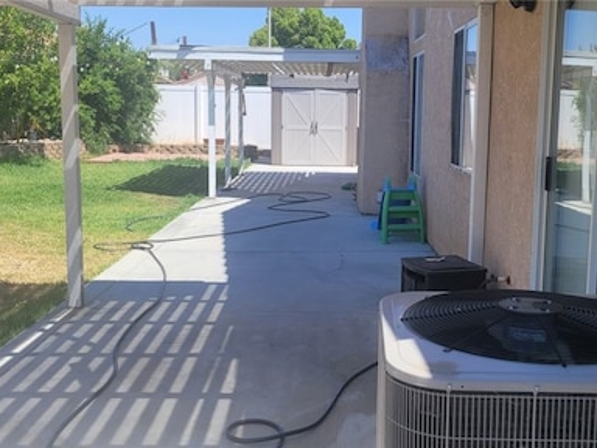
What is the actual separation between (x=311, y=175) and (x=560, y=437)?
16.6 meters

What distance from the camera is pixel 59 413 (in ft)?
12.3

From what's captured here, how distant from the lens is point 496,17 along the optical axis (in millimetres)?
4796

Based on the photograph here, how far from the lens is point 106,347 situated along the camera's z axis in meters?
4.78

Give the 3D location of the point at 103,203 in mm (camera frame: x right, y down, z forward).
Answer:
(-3084, -333, 11886)

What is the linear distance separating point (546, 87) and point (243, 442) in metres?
2.34

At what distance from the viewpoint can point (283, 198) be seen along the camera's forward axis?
13.0 metres

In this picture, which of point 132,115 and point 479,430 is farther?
point 132,115

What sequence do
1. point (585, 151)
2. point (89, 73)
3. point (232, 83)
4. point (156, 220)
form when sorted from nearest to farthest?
point (585, 151) < point (156, 220) < point (232, 83) < point (89, 73)

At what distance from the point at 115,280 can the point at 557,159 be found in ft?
14.1

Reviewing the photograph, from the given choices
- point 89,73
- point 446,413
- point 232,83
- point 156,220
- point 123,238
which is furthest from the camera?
point 89,73

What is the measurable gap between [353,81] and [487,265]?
15.3 metres

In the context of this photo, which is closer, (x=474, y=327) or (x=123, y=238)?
(x=474, y=327)

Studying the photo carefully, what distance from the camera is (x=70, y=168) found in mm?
5621

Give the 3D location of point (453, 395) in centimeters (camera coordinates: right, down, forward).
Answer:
(31, 35, 146)

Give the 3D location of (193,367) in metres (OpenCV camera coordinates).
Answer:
(-0.62, 0.85, 4.39)

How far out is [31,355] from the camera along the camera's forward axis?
4.63m

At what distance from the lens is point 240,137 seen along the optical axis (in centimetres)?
1797

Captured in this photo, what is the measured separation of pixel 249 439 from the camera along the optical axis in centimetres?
338

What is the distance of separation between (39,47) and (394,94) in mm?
10346

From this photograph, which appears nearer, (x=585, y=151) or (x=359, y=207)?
(x=585, y=151)

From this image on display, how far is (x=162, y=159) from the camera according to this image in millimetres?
21218

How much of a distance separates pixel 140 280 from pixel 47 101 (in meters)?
12.1
